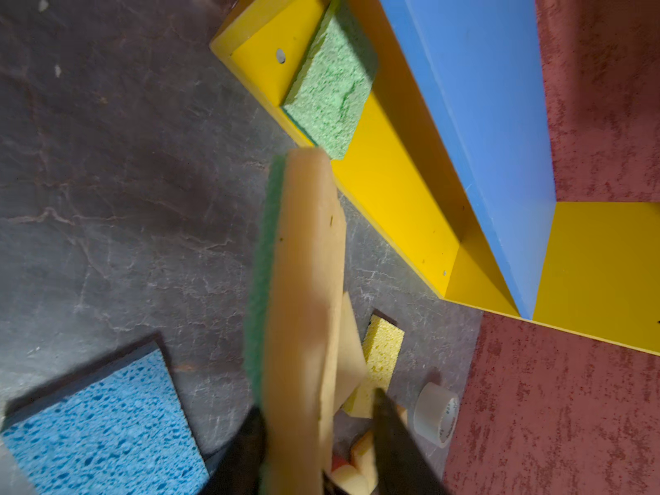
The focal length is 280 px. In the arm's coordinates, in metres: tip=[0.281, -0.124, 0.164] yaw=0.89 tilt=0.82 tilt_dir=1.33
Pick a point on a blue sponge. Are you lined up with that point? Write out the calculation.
Blue sponge: at (106, 439)
Spot straight below the gripper: (169, 297)
Error right in the image ~ -0.045 m
Error up in the image ~ -0.071 m
Image right, in the arm's axes = (cos(yaw), sin(yaw)) = (cos(0.89), sin(0.89)) = (0.629, 0.777)
Image up, in the arm's axes = (-sin(yaw), cos(yaw)) = (-0.777, 0.629)
Move = error right * image right + error up * image up = -0.045 * (0.629, 0.777) + (-0.071) * (-0.777, 0.629) = (0.027, -0.080) m
Target = tip + move = (0.281, -0.124) + (0.027, -0.080) = (0.308, -0.204) m
Distance to move = sqrt(0.027**2 + (-0.080)**2) = 0.084 m
Lined up (within 0.02 m)? 0.084 >= 0.02, so no
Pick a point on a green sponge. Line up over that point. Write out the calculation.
Green sponge: at (331, 86)
Spot straight below the gripper: (169, 297)
Error right in the image ~ 0.134 m
Error up in the image ~ 0.159 m
Image right, in the arm's axes = (cos(yaw), sin(yaw)) = (cos(0.89), sin(0.89)) = (0.629, 0.777)
Image up, in the arm's axes = (-sin(yaw), cos(yaw)) = (-0.777, 0.629)
Move = error right * image right + error up * image up = 0.134 * (0.629, 0.777) + 0.159 * (-0.777, 0.629) = (-0.039, 0.204) m
Target = tip + move = (0.281, -0.124) + (-0.039, 0.204) = (0.242, 0.080) m
Distance to move = sqrt((-0.039)**2 + 0.204**2) = 0.208 m
Lined up before the move (within 0.02 m)? 0.208 >= 0.02, so no
